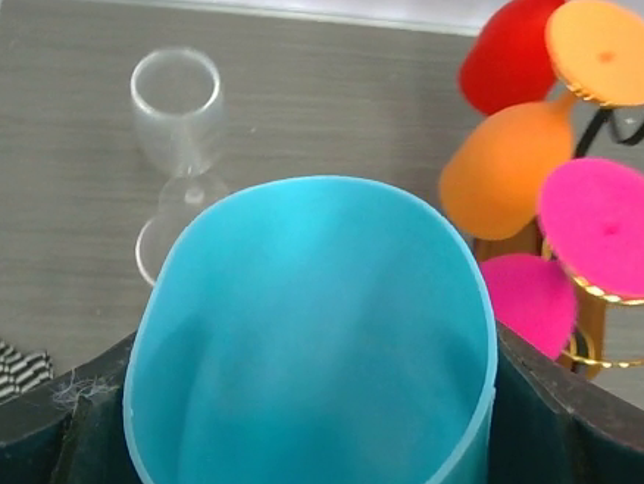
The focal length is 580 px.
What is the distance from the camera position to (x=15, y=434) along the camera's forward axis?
0.238 ft

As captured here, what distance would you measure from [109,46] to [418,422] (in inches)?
23.18

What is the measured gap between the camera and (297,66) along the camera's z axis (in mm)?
639

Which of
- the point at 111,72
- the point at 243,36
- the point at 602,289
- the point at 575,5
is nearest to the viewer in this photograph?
the point at 602,289

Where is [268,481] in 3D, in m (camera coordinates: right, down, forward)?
(-0.014, 0.065, 0.153)

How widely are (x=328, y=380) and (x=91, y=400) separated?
3.20 inches

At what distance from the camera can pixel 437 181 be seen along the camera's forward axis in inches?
23.65

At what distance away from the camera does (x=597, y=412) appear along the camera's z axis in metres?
0.084

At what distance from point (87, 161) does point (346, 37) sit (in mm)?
314

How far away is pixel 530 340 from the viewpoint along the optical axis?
33.3 centimetres

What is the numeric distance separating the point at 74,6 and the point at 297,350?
0.614 metres

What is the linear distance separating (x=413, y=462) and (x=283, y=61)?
555 millimetres

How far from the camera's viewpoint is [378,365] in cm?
15.5

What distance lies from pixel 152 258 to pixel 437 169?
369 mm

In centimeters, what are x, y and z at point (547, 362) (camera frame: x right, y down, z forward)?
(4.4, 2.3, 10.9)

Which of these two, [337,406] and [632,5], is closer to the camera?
[337,406]

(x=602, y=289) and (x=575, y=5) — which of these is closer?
(x=602, y=289)

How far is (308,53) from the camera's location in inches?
25.52

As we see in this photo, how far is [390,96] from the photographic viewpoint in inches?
25.12

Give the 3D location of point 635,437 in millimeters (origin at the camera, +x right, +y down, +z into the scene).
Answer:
(41, 26, 73)

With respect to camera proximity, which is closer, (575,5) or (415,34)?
(575,5)

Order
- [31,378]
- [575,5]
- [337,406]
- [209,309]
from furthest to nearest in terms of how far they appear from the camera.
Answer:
[31,378]
[575,5]
[337,406]
[209,309]

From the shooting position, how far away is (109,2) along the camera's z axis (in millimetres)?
643
